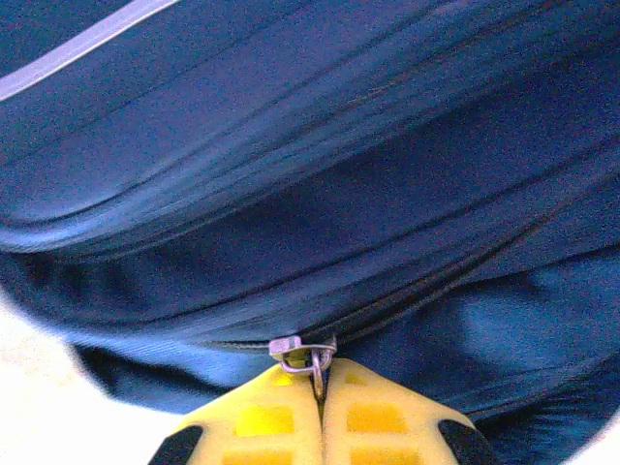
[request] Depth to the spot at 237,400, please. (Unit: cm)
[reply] Around 7.2 centimetres.
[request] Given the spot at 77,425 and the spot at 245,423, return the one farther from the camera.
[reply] The spot at 77,425.
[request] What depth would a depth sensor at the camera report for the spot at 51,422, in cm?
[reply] Around 20.9 centimetres.
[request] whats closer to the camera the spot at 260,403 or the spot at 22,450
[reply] The spot at 260,403.
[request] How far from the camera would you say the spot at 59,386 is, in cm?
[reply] Around 21.2 centimetres.
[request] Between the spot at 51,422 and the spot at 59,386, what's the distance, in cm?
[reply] Around 2.0 centimetres.
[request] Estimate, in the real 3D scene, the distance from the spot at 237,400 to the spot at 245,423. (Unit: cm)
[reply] Around 0.7 centimetres.
